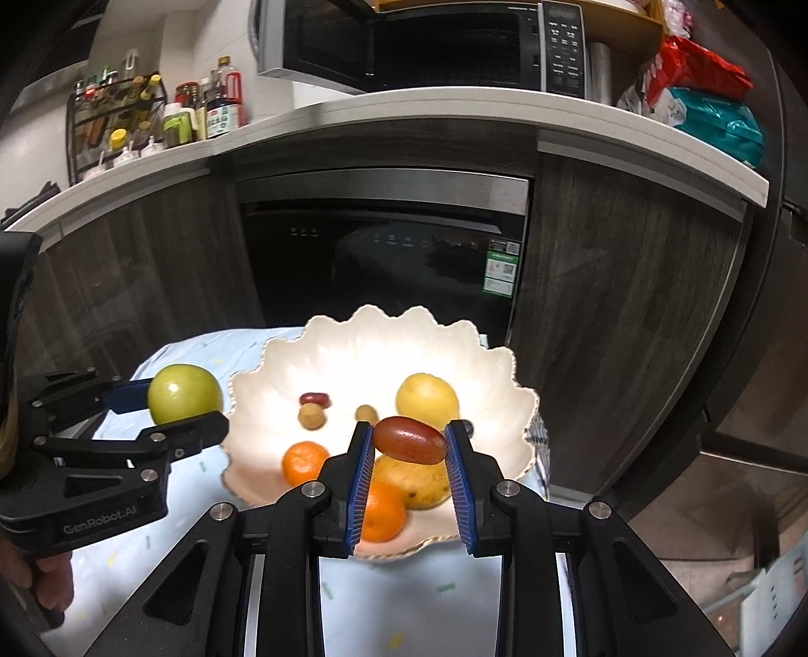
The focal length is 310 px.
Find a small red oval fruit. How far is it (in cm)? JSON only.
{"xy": [410, 439], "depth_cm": 11.4}
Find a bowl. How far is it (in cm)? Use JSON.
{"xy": [383, 344], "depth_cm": 36.9}
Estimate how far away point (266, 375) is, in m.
0.31
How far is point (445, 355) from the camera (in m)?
0.35
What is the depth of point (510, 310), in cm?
45.4
